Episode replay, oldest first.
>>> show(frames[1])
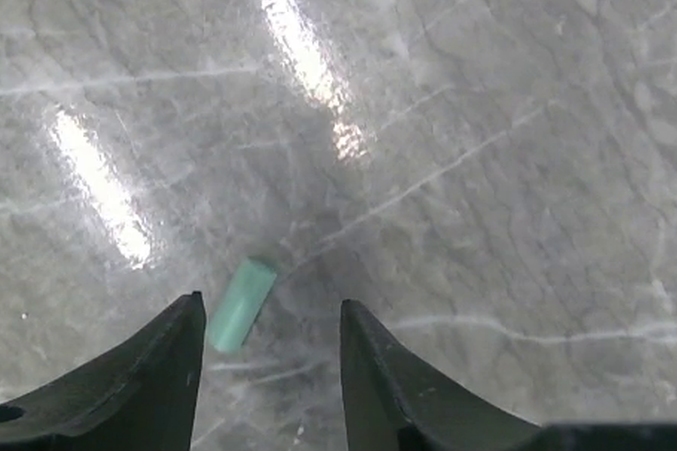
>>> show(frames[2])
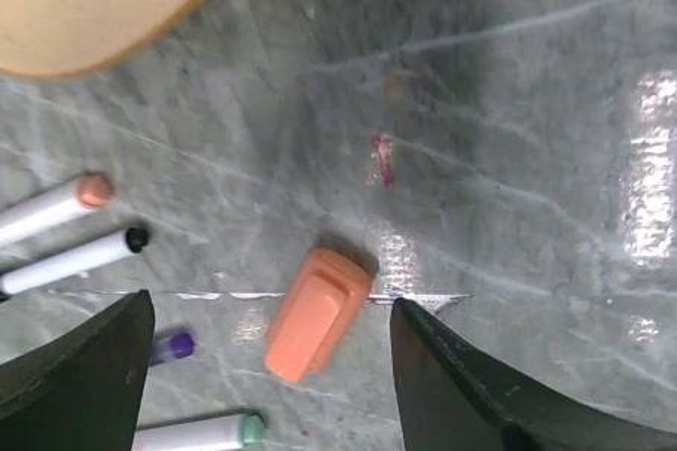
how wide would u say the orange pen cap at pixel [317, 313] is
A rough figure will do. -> about 0.02 m
